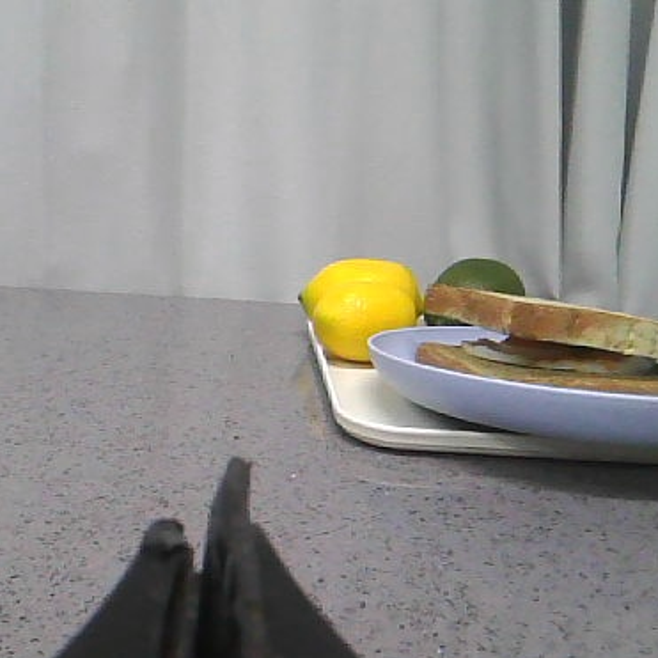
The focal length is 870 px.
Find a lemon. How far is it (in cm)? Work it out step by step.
Position in the image: (360, 309)
Edges: (323, 346), (396, 287)
Apparent size = √((396 - 323)² + (346 - 287)²) = 94 px
Physical size ≈ 6.4 cm
Depth = focal length × physical size / apparent size = 870 × 6.4 / 94 = 59.2 cm
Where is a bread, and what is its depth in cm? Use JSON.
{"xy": [525, 318], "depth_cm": 44.0}
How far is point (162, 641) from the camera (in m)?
0.083
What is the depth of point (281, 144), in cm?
75.0
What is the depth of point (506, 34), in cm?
71.8
